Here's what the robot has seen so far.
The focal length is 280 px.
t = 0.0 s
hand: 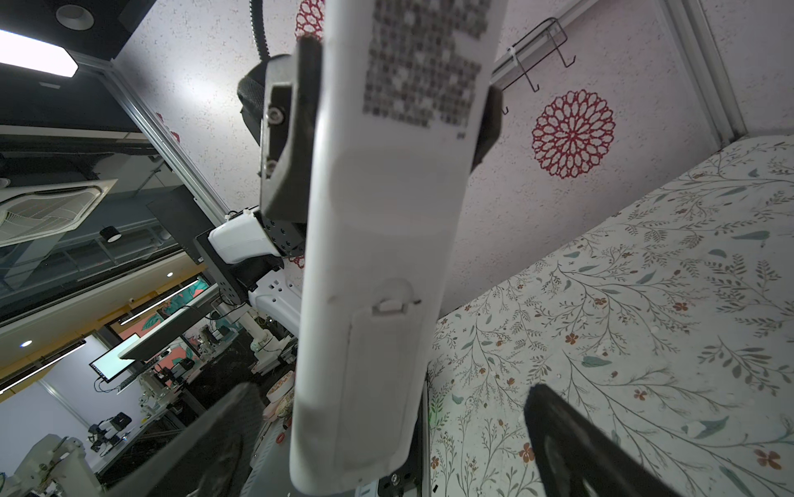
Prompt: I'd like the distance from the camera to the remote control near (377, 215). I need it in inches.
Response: The range from the camera to the remote control near (377, 215) is 3.0 in.

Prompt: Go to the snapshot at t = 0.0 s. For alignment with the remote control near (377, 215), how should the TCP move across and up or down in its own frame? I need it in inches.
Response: Centering the claw on the remote control near (377, 215) means moving it 0.1 in to the left and 2.3 in up.

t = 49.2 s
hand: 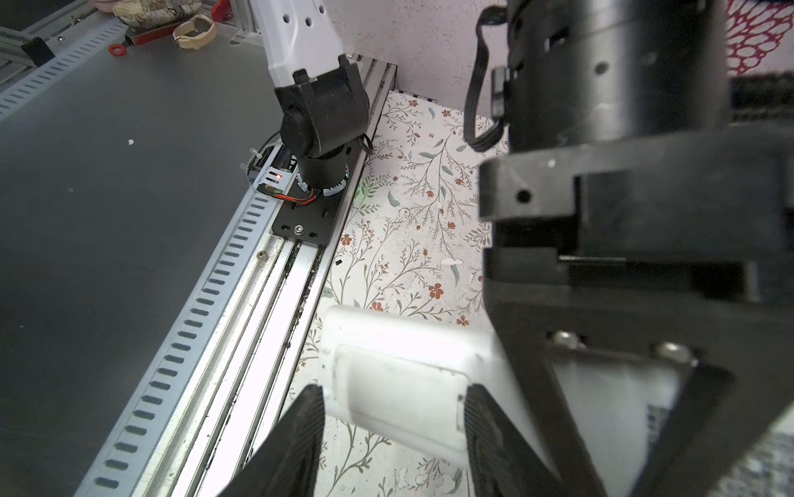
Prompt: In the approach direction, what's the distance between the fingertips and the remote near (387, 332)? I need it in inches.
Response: In the gripper's forward direction, the gap from the tips to the remote near (387, 332) measures 1.1 in.

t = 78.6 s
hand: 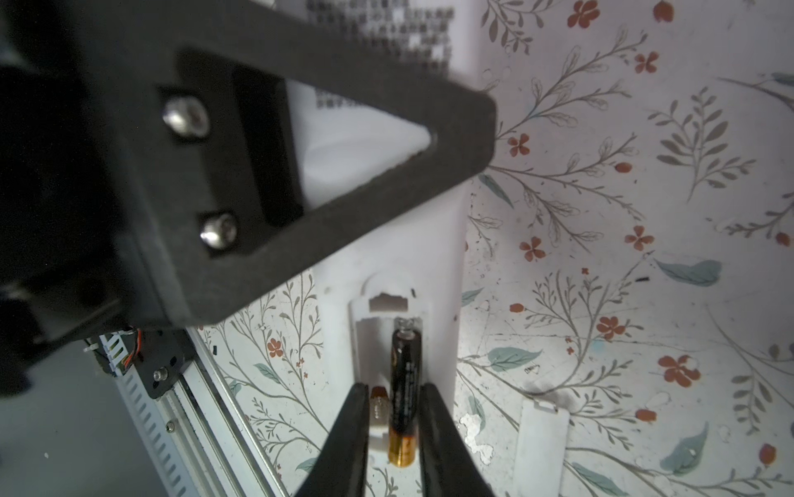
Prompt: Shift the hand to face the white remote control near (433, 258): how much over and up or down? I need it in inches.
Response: Centering the claw on the white remote control near (433, 258) means moving it 0.5 in to the right and 1.9 in up.

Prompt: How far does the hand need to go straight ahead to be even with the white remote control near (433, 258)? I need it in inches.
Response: The forward distance from the fingertips along the gripper's axis to the white remote control near (433, 258) is 0.3 in.

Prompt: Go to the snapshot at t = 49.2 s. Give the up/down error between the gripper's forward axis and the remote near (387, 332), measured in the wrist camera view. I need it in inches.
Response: In the gripper's frame, the remote near (387, 332) sits relative to its pointing line, up or down, at 0.1 in up.

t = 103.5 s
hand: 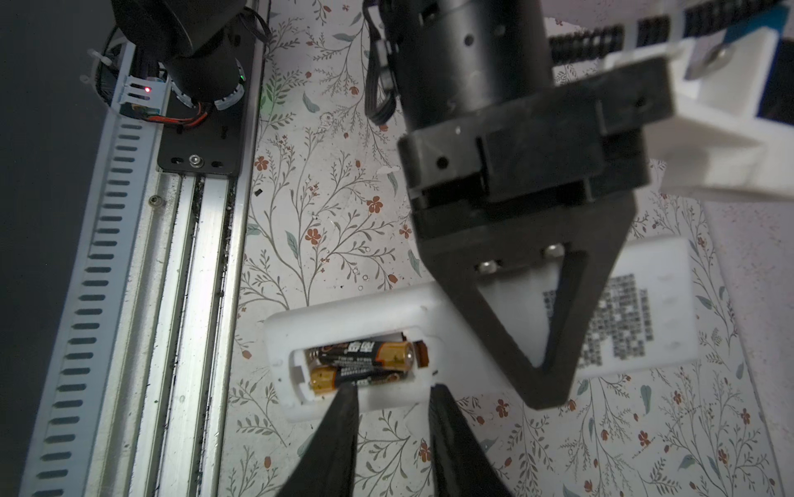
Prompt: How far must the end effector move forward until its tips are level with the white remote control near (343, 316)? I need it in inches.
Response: The gripper's remaining advance to be level with the white remote control near (343, 316) is 1.2 in.

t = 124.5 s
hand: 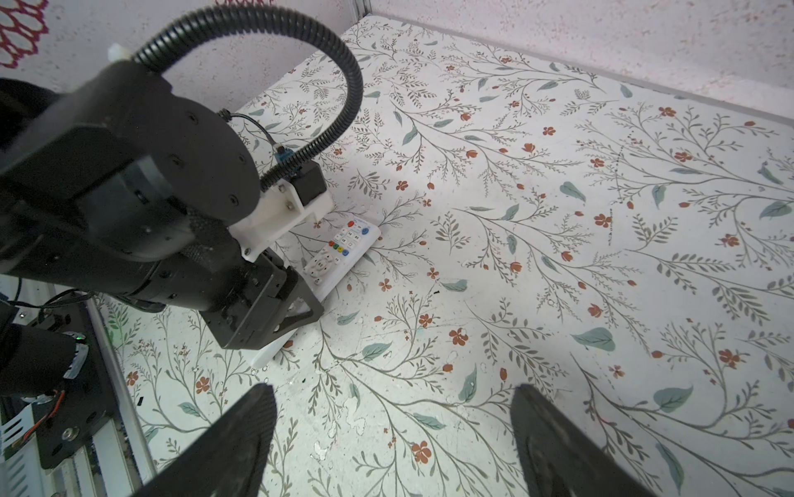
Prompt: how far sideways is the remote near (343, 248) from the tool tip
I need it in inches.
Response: Compared with the fingertips, the remote near (343, 248) sits off to the side by 2.2 in to the left.

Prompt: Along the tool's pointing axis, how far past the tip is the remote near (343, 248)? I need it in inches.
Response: Along where the gripper points, the separation between its tips and the remote near (343, 248) is 8.8 in.

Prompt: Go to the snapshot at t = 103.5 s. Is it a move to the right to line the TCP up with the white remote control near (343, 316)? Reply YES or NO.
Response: NO

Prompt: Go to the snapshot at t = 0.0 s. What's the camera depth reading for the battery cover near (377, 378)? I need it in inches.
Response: The estimated depth of the battery cover near (377, 378) from the camera is 3.5 in.

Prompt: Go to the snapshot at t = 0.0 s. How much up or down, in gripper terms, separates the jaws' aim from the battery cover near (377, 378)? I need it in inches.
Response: The gripper-frame vertical offset from the gripper line to the battery cover near (377, 378) comes out to 0.4 in up.

